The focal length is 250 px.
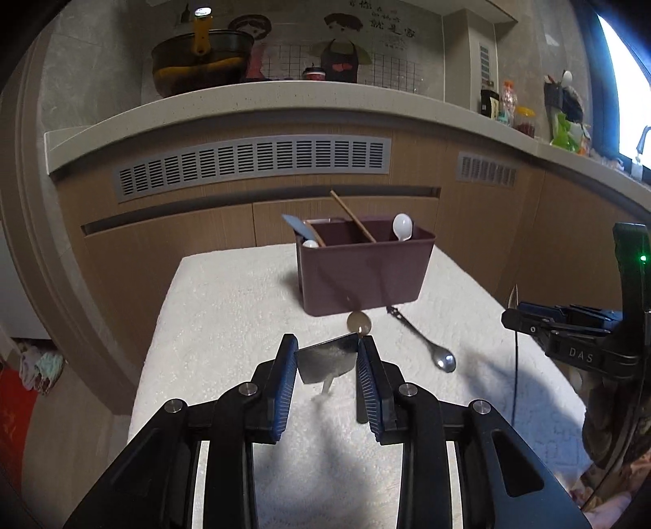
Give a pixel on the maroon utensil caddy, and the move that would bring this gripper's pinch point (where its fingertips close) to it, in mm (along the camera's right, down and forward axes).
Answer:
[361, 267], offset (44, -45, 177)

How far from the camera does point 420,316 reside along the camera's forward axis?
0.34 m

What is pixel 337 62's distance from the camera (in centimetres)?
75.3

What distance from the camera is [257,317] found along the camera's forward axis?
0.33 metres

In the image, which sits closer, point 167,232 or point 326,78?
point 167,232

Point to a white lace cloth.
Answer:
[228,309]

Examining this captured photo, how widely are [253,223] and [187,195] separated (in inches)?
6.03

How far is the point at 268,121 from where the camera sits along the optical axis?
1.283ft

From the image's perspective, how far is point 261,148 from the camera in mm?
416

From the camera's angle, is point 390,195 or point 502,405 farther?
point 390,195

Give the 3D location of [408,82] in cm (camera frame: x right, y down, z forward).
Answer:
(37.2, -87.7, 84.2)

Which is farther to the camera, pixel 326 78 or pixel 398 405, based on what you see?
pixel 326 78

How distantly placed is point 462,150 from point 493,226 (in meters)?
0.29

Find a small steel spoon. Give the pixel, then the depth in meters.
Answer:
(443, 358), 0.264 meters

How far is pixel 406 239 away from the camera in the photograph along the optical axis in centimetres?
36.7

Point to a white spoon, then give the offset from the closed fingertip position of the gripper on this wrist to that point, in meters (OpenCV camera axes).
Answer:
[402,226], offset (0.115, -0.108, 0.232)

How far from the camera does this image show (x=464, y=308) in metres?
0.35

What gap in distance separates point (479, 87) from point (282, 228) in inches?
42.42

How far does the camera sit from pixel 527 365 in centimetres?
24.4

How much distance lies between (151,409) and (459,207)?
0.75 m

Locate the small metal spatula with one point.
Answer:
[328,360]

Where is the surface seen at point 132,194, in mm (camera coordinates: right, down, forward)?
(-400, -166, 382)
